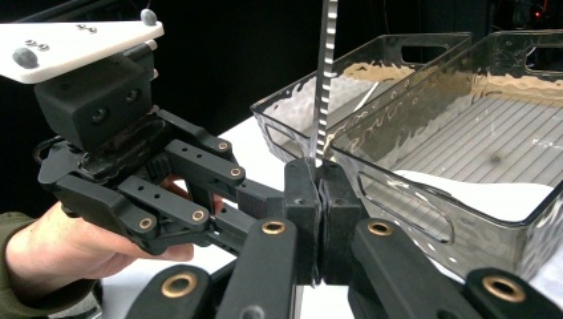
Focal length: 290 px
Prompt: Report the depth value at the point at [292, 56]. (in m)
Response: 1.032 m

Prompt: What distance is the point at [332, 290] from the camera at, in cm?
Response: 23.1 cm

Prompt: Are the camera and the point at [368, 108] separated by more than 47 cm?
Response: no

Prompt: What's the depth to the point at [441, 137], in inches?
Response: 13.1 in

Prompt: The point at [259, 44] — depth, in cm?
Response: 94.0 cm

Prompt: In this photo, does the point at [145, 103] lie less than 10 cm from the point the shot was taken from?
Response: no

